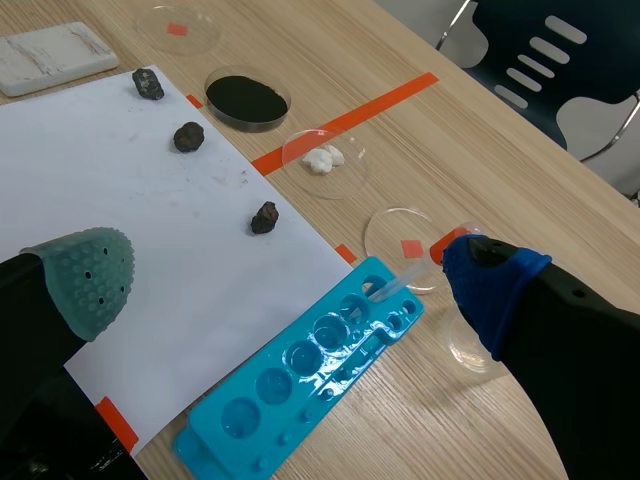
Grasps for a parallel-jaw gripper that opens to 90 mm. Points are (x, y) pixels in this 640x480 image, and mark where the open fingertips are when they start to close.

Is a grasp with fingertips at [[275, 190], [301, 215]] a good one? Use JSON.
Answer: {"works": false, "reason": "misses"}

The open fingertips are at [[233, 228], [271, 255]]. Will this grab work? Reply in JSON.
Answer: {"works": false, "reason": "misses"}

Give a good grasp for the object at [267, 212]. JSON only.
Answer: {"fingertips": [[246, 210], [284, 236]]}

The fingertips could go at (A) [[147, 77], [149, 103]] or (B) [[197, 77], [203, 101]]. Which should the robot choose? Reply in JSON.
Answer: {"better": "A", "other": "misses"}

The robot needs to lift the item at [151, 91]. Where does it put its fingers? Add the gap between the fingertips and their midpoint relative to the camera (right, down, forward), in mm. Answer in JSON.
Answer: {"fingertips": [[128, 106], [163, 73]], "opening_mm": 61, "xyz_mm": [-174, -144, 377]}

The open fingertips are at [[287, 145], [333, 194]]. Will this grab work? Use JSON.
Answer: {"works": false, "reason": "slips"}

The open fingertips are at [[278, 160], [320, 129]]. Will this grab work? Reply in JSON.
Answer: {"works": false, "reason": "misses"}

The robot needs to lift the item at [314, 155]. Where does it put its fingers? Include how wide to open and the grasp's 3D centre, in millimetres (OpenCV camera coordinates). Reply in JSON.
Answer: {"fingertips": [[300, 139], [347, 185]], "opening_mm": 70, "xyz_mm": [-3, -77, 397]}

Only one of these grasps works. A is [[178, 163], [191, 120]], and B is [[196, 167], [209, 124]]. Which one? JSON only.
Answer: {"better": "A", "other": "slips"}

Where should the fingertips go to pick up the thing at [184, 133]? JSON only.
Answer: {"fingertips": [[161, 140], [214, 143]]}

